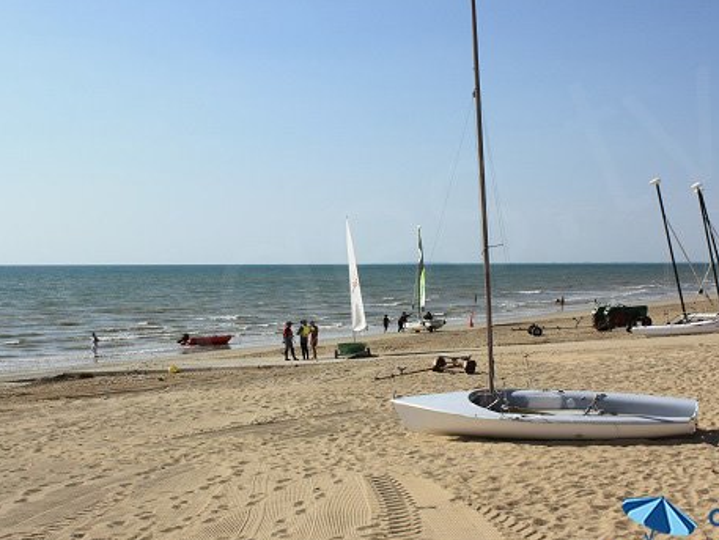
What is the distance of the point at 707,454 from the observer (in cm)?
946

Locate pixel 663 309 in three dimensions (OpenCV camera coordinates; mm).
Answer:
(19806, 2577, 47242)

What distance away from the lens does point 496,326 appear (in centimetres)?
3883

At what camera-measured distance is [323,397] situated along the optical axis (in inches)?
617

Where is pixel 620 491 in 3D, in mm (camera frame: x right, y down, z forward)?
(2920, 2481, 8089)

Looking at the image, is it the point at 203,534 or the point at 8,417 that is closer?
the point at 203,534

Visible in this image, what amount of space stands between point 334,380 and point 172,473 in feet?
29.7

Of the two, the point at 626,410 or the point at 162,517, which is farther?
the point at 626,410

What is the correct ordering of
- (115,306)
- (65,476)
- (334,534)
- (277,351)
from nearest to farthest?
(334,534) → (65,476) → (277,351) → (115,306)

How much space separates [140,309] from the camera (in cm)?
6319

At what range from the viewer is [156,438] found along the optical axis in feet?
40.5

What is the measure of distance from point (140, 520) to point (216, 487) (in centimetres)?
131

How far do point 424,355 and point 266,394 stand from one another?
1006 centimetres

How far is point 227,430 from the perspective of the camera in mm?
12721

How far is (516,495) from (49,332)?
40.2 meters

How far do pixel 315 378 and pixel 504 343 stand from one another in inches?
464

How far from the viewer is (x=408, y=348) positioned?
2956cm

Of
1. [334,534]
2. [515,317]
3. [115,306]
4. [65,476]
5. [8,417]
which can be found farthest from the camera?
[115,306]

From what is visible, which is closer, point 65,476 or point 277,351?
point 65,476

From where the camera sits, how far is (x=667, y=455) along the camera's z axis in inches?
376

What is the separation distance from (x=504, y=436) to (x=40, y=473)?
6.68 m

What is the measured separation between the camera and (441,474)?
30.2ft

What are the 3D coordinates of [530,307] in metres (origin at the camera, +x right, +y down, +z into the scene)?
(13.58, 3.00, 57.44)
